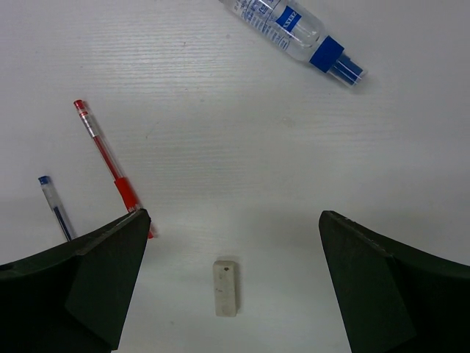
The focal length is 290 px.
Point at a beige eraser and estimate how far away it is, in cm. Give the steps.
Pixel: (225, 287)
Edges: (224, 260), (225, 316)
Apparent span = sqrt((225 - 224)**2 + (316 - 260)**2) = 56 px
Actual span ~ 5.6 cm
Depth = focal length * actual span / apparent span = 290 * 5.6 / 56 = 29.0 cm
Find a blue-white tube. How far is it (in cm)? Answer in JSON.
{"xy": [290, 33], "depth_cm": 20.9}
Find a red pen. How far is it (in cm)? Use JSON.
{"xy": [114, 173], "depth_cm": 27.8}
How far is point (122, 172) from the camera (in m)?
0.28
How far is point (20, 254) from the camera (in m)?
0.32
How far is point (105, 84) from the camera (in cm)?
26.8
